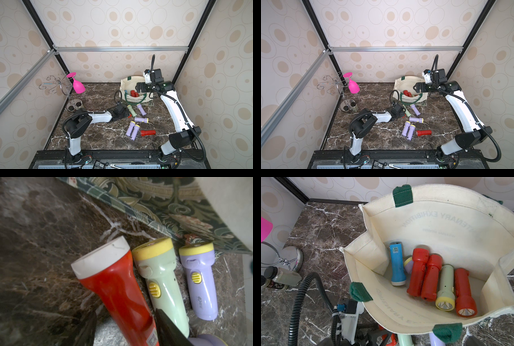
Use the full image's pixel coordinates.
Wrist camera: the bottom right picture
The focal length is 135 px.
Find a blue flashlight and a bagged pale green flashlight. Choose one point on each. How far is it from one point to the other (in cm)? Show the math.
Blue flashlight: at (397, 265), depth ≈ 39.9 cm
Bagged pale green flashlight: at (445, 288), depth ≈ 34.0 cm
Offset across the image ≈ 13.5 cm
Depth offset = 39.9 − 34.0 = 5.9 cm
Distance = √(offset across the image² + depth offset²) = √(13.5² + 5.9²) = 14.7 cm
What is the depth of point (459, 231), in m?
0.301
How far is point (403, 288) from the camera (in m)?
0.405
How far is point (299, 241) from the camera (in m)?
0.620
